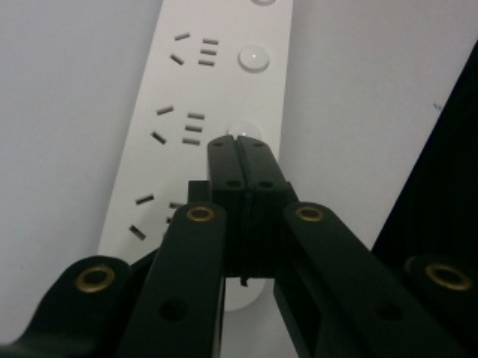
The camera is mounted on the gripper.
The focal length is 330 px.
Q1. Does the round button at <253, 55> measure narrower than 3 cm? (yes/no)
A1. yes

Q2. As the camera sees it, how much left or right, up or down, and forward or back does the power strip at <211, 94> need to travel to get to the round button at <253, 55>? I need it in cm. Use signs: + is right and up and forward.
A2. [2.1, 2.1, 0.6]

